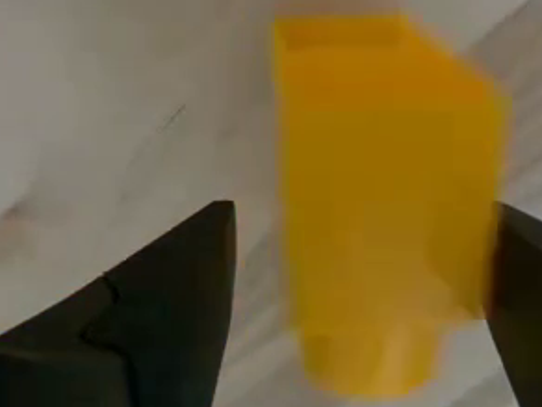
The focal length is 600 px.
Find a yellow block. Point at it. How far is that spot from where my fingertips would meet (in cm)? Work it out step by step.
Where the fingertips would meet: at (364, 230), depth ~ 11.0 cm
Yellow block: at (392, 112), depth ~ 8.1 cm
Ahead = object depth - fingertip depth = 8.1 - 11.0 = -2.9 cm
Right of the fingertips ~ 0.1 cm
Down from the fingertips ~ -2.1 cm
Total distance = sqrt(ahead**2 + right**2 + down**2) = sqrt((-2.9)**2 + 0.1**2 + (-2.1)**2) = 3.6 cm
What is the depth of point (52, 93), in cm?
14.0
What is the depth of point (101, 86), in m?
0.140
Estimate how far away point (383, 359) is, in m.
0.097
